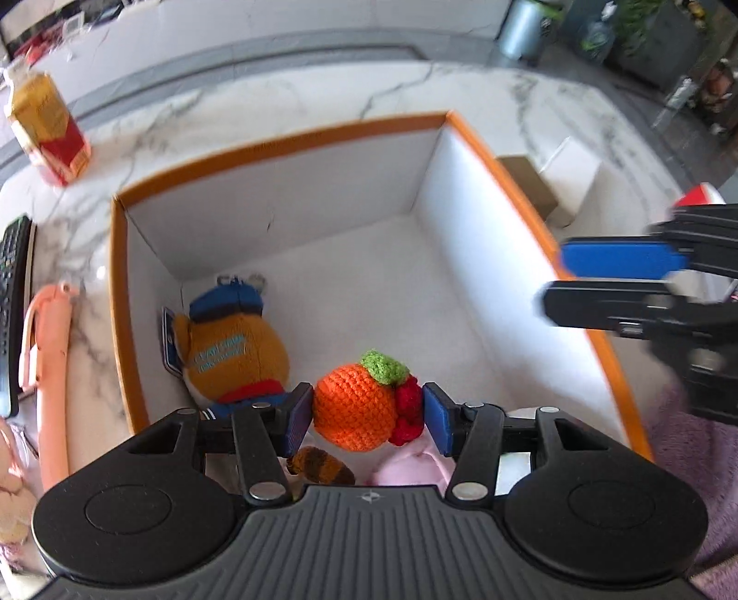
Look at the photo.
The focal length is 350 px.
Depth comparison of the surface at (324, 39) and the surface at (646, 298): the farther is the surface at (324, 39).
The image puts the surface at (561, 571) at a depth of 3.6 centimetres.
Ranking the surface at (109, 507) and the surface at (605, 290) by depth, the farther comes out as the surface at (605, 290).
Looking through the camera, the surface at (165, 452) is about 7.2 centimetres away.
